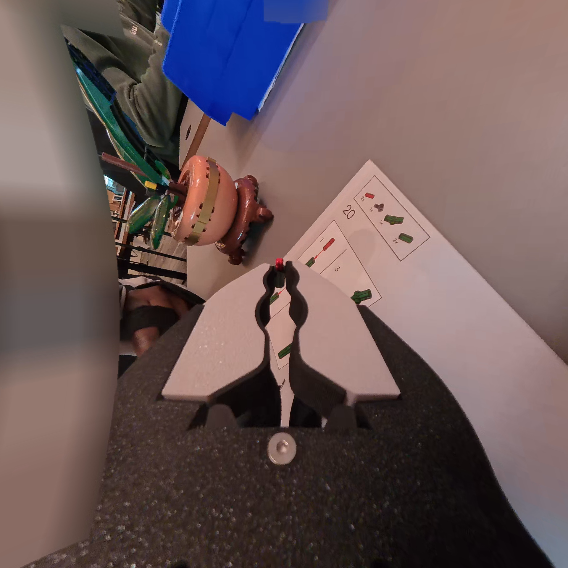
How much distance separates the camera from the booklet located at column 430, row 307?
Around 10.7 cm
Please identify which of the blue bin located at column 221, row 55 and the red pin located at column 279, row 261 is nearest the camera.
The red pin
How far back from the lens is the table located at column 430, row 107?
Around 12.4 cm
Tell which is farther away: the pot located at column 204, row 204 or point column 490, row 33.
The pot located at column 204, row 204
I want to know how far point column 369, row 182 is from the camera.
Around 14.6 cm
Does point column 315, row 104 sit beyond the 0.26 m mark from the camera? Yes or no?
No
